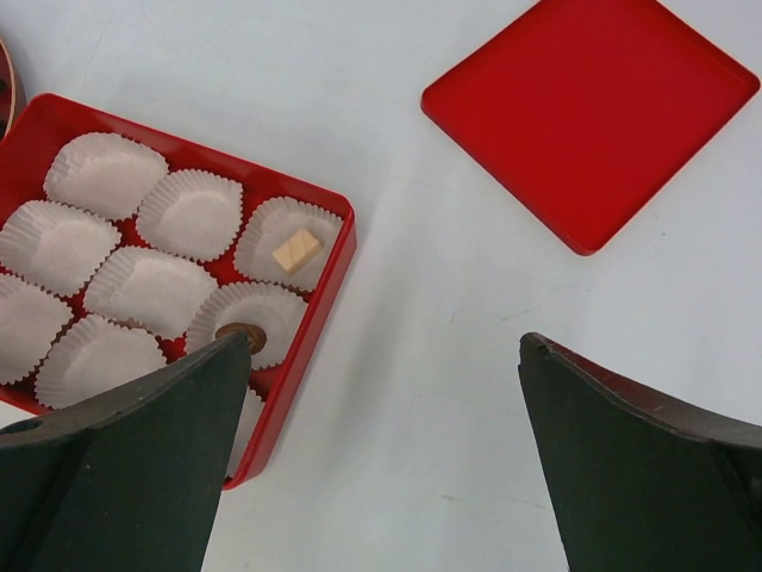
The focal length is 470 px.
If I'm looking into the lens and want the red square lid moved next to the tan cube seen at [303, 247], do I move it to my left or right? right
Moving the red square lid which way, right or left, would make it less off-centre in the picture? left
